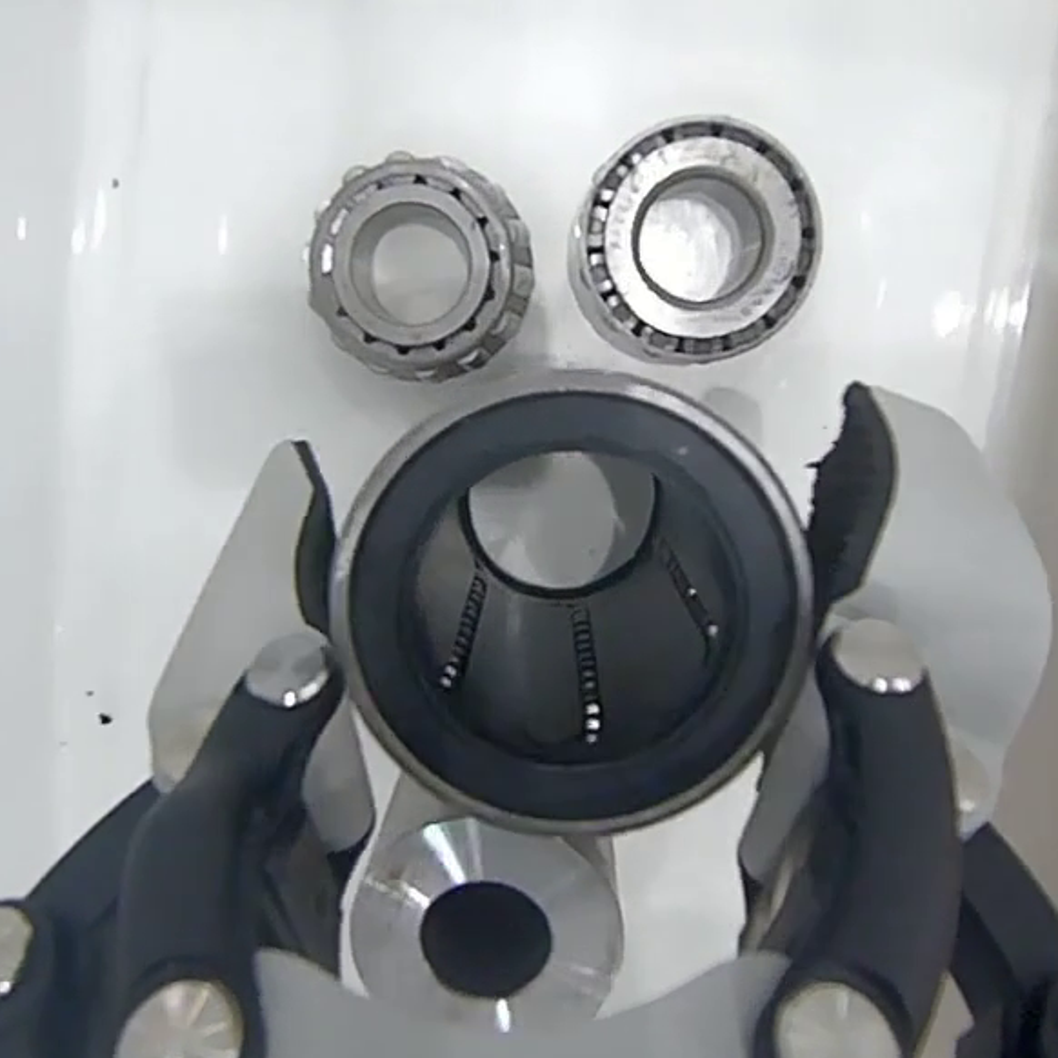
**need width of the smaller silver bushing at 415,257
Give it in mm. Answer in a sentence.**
Side to side, the width of the smaller silver bushing at 415,257 is about 36 mm.

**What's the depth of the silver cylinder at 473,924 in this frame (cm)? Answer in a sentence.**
The estimated depth of the silver cylinder at 473,924 from the camera is 11.8 cm.

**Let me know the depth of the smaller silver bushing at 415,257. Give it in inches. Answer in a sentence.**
The distance between the lens and the smaller silver bushing at 415,257 is 5.8 in.

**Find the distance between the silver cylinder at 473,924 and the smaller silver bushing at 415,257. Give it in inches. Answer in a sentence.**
The silver cylinder at 473,924 and the smaller silver bushing at 415,257 are 4.0 in apart.

